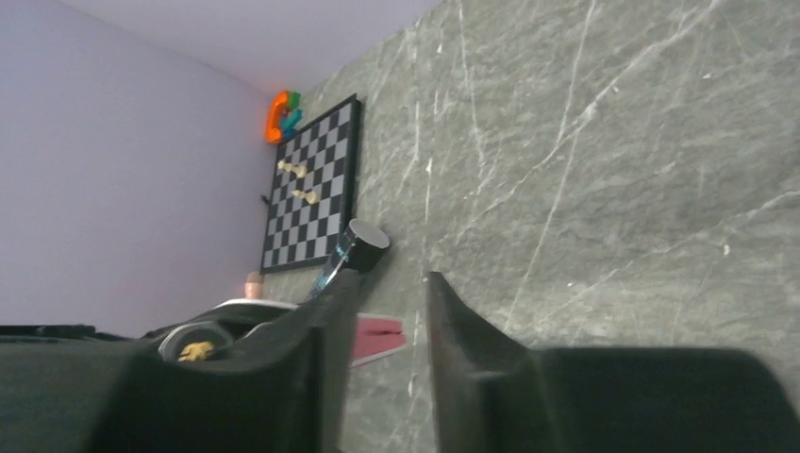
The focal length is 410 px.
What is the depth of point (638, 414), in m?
0.030
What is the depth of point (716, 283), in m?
0.317
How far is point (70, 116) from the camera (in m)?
0.748
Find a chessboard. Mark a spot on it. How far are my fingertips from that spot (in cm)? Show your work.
Where the fingertips would meet: at (391, 276), depth ~ 14.9 cm
Chessboard: at (312, 195), depth ~ 78.1 cm
Ahead = object depth - fingertip depth = 78.1 - 14.9 = 63.2 cm
Right of the fingertips ~ -17.5 cm
Down from the fingertips ~ -7.4 cm
Distance = sqrt(ahead**2 + right**2 + down**2) = sqrt(63.2**2 + (-17.5)**2 + (-7.4)**2) = 66.0 cm
